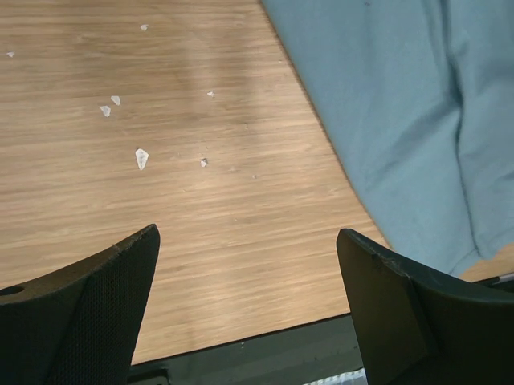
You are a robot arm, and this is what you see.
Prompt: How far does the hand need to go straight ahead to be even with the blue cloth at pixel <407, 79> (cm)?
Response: Approx. 16.2 centimeters.

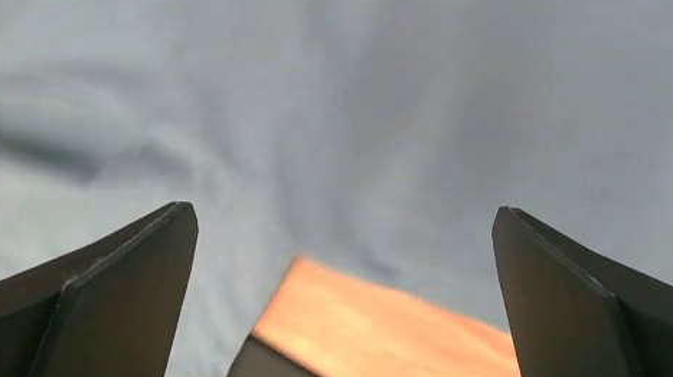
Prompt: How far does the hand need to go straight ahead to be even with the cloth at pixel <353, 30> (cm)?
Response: Approx. 11.7 centimeters.

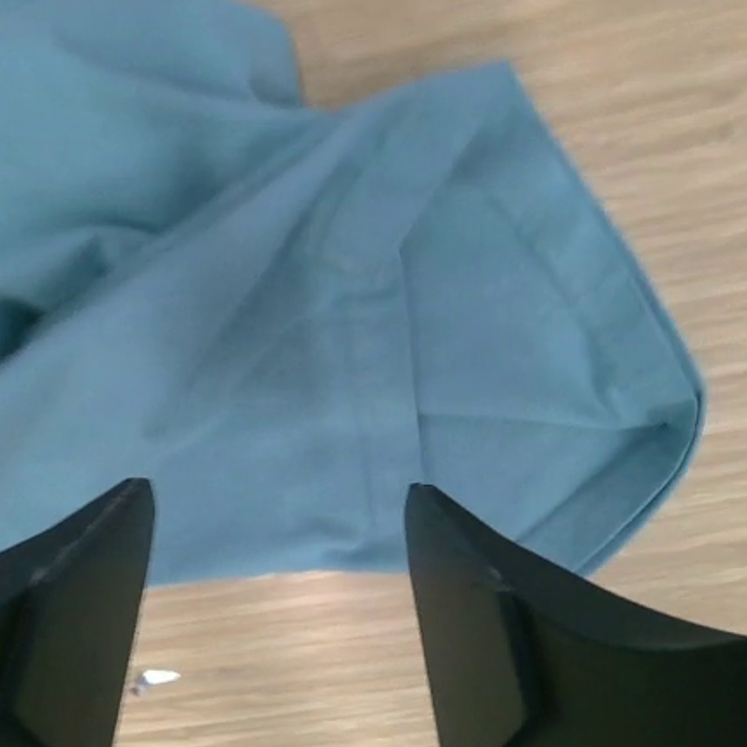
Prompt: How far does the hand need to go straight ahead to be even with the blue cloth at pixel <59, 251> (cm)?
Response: Approx. 10.9 centimeters.

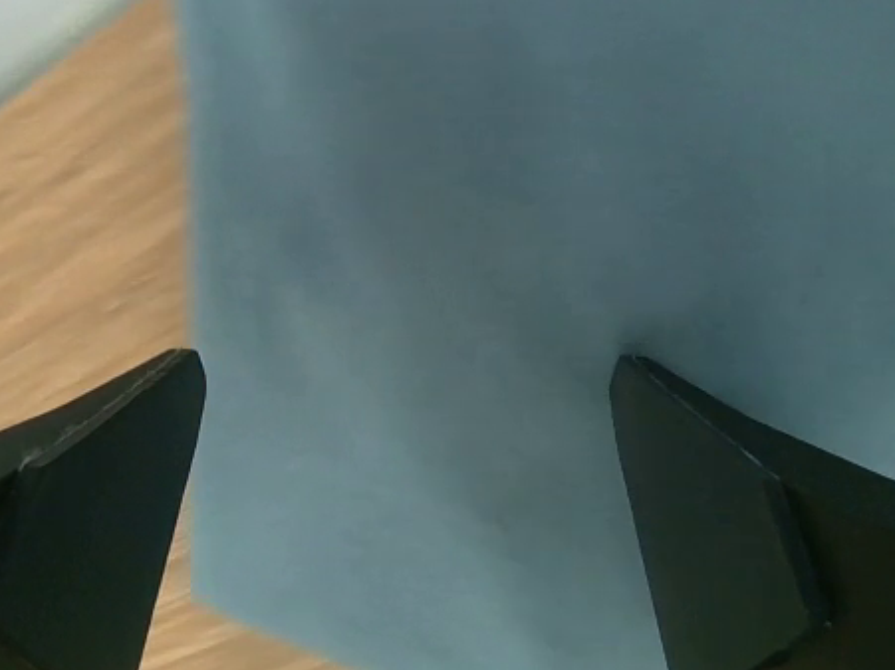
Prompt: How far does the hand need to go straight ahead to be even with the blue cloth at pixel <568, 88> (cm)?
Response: Approx. 5.3 centimeters.

